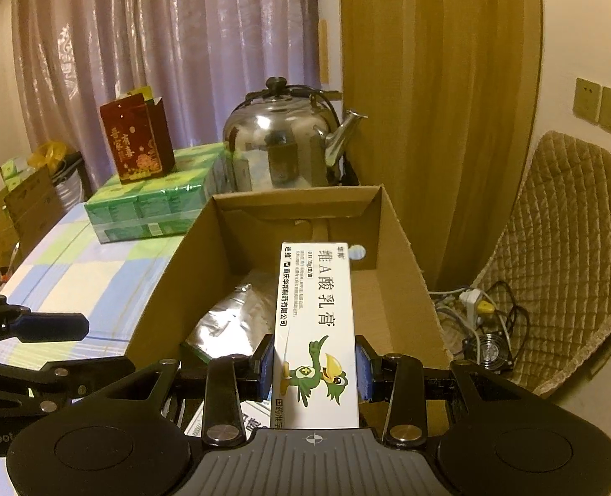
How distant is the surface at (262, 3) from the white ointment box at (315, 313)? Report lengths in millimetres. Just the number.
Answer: 1440
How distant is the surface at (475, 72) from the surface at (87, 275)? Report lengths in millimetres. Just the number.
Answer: 879
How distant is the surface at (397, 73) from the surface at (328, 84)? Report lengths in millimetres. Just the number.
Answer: 365
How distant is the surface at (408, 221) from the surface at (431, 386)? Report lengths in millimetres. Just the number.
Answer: 727
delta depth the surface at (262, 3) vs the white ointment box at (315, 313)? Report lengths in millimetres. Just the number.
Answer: 910
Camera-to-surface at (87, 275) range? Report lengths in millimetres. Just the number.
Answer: 459
